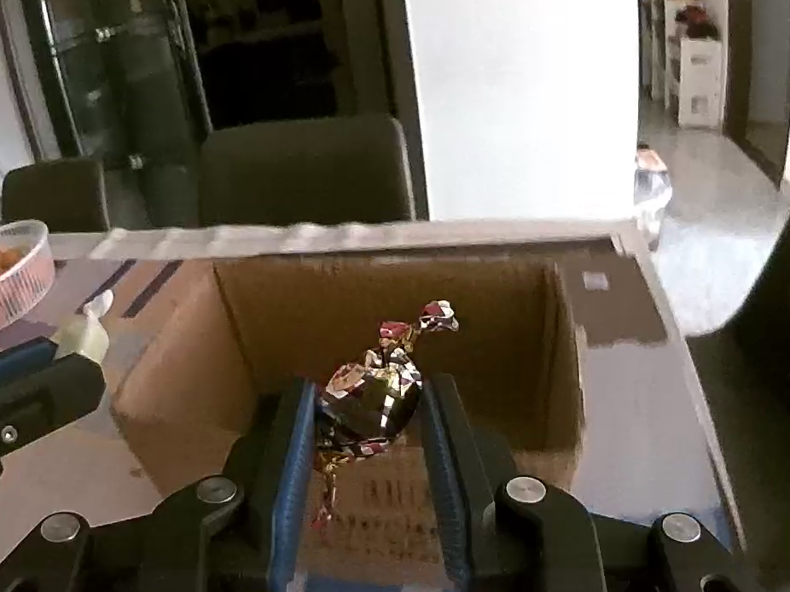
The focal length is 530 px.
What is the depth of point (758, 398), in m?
0.58
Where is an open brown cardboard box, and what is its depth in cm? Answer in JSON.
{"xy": [566, 345], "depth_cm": 25.1}
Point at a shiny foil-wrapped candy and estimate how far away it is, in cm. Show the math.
Position in the image: (374, 396)
Edge pixels: (340, 366), (406, 425)
Apparent size = √((406 - 340)² + (425 - 366)²) = 89 px
Physical size ≈ 2.1 cm
Distance = focal length × physical size / apparent size = 530 × 2.1 / 89 = 12.5 cm
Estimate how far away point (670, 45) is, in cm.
300.4
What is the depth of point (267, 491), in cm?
7.7
